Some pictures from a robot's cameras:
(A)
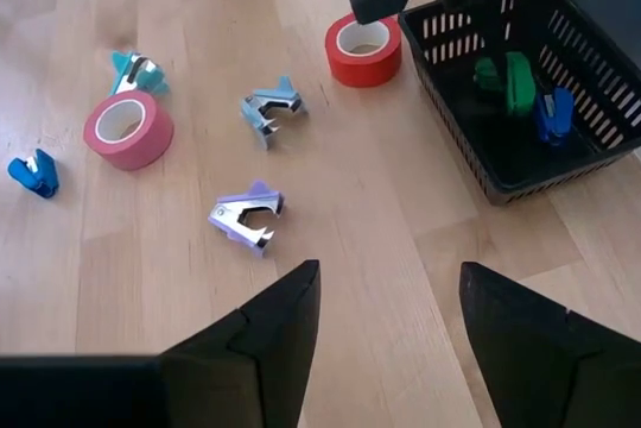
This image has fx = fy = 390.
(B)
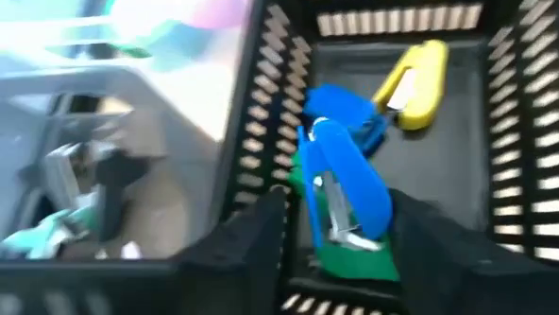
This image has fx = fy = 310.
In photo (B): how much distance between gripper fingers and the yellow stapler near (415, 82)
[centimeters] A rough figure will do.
~7 centimetres
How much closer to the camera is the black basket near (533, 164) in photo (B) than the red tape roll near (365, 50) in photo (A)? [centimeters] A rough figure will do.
23 centimetres
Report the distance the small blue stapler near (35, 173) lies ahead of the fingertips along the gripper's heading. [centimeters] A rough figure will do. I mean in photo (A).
~20 centimetres
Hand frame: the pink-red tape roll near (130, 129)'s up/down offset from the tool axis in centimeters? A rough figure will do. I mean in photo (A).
up 1 centimetre
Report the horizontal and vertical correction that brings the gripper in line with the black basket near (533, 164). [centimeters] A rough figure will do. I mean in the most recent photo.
right 7 centimetres; up 2 centimetres
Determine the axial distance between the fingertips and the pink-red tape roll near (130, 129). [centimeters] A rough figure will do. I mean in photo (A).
~22 centimetres
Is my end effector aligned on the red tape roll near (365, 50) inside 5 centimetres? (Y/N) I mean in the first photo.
N
